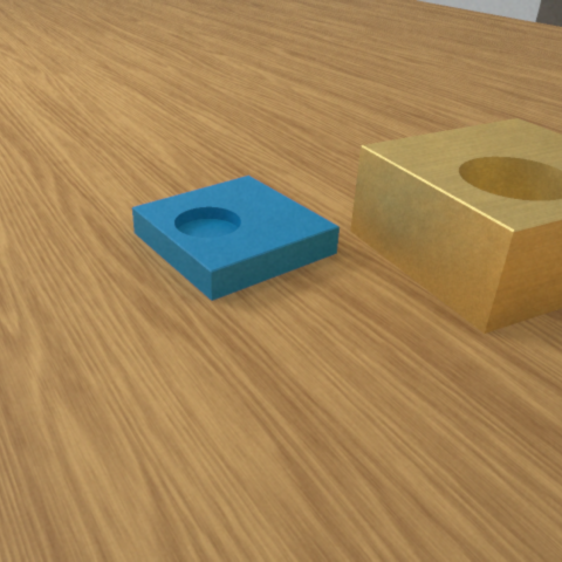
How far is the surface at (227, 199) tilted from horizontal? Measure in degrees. 0°
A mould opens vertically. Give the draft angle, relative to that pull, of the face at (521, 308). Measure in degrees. 0°
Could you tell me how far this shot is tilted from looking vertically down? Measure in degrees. 57°
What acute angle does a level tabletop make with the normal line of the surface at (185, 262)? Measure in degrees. 0°
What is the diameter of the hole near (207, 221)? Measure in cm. 2.7 centimeters
